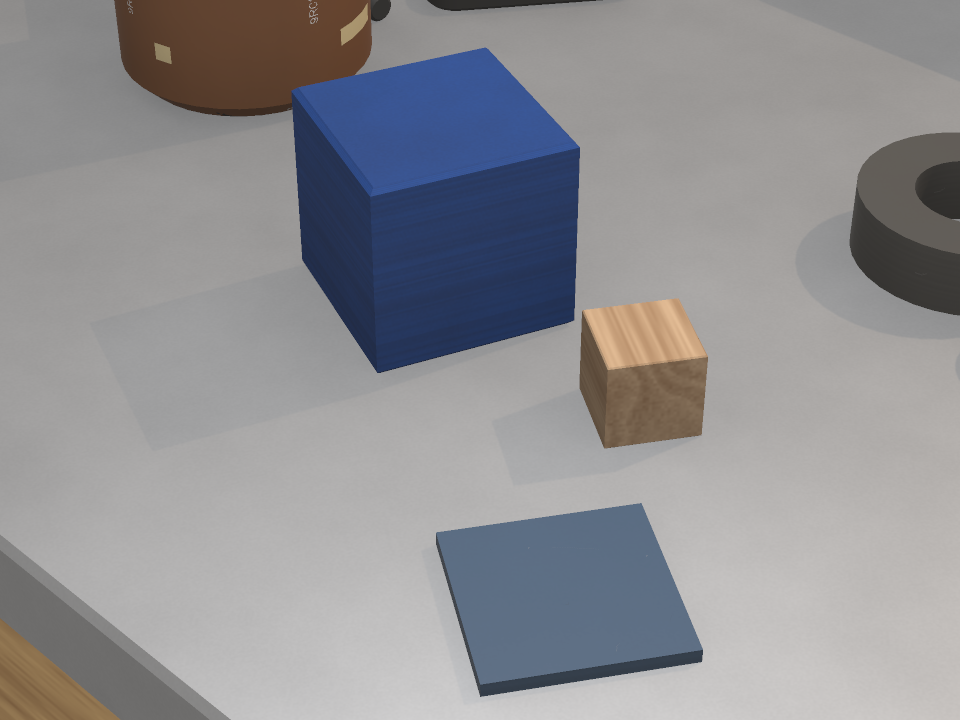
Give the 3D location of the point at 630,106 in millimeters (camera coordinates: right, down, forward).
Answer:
(46, -78, 619)

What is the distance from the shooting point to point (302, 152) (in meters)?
0.522

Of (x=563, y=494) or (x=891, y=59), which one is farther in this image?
(x=891, y=59)

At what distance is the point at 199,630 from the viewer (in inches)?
17.24

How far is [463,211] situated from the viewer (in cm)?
49.1

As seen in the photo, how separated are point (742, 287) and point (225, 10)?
0.564 ft

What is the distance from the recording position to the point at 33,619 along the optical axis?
1.528ft

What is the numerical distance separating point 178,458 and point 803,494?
0.149 meters

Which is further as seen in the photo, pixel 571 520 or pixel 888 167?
pixel 888 167

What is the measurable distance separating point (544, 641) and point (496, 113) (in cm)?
14.4

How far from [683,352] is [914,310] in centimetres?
8.8

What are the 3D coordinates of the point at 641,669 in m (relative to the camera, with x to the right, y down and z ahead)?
(0.034, 0.066, 0.427)

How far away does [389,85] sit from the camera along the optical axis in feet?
1.696

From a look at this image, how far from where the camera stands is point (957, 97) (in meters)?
0.623

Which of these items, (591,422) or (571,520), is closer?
(571,520)

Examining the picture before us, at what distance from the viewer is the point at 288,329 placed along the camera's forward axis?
526 millimetres

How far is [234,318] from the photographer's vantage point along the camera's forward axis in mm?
530
